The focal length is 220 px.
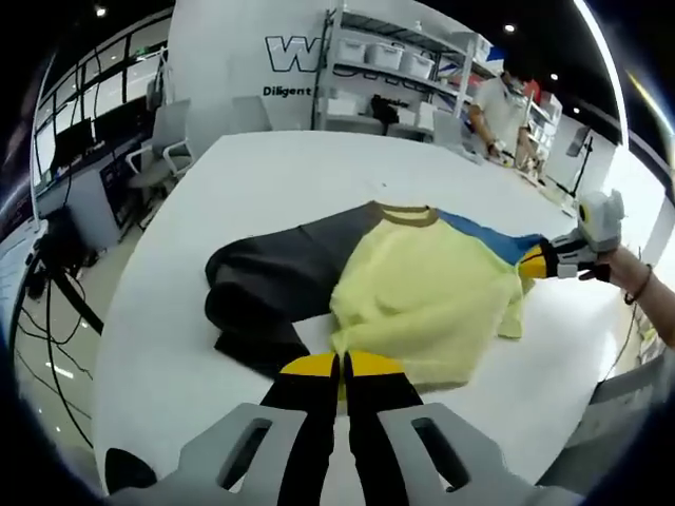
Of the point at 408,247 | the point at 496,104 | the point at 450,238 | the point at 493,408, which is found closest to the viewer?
the point at 493,408

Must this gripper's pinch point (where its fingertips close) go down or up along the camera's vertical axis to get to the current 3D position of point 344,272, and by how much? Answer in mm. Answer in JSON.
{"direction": "up", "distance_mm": 28}

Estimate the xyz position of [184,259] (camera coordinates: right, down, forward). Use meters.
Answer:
(-0.211, 0.010, 0.244)

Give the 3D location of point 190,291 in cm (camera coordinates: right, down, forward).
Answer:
(-17.5, 4.5, 21.1)

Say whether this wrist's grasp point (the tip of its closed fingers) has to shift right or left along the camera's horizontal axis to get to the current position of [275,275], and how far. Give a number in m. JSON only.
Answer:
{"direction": "left", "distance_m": 0.071}

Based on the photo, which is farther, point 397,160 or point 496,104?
point 496,104

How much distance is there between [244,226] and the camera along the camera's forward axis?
0.310m

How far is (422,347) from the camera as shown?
15.0cm

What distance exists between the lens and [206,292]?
215mm

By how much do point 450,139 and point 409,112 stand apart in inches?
21.71

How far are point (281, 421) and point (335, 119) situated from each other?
2.122 metres

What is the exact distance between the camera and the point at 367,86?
6.870 feet

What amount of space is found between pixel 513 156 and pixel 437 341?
1.586 metres

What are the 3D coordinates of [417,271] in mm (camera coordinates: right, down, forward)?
(96, 24, 276)

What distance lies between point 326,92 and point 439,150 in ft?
4.002

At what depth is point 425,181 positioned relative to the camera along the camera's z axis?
54.6 centimetres

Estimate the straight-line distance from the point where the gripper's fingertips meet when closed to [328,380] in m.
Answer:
0.045

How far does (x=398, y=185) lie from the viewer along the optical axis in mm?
495

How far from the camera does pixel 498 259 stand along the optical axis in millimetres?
317

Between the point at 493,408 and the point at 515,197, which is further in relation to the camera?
the point at 515,197

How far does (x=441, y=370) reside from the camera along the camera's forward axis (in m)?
0.150

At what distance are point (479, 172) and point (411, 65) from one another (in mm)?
1625

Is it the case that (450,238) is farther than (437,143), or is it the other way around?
(437,143)

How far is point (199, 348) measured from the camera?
16.6 cm

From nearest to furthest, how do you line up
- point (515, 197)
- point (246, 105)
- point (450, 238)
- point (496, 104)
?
point (450, 238), point (515, 197), point (496, 104), point (246, 105)

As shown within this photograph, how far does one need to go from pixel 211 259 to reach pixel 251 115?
6.026 feet

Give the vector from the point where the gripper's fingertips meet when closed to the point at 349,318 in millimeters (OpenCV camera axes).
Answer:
(9, 9, 70)
